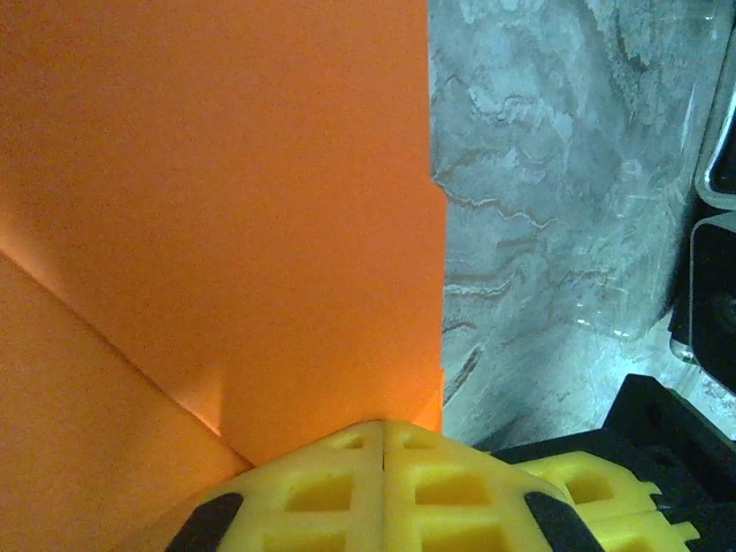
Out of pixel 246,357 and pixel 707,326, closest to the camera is pixel 246,357.
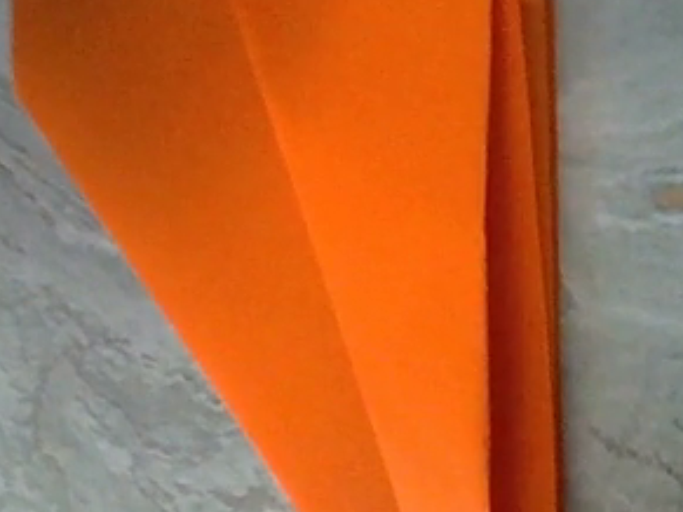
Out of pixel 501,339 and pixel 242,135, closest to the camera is pixel 501,339.
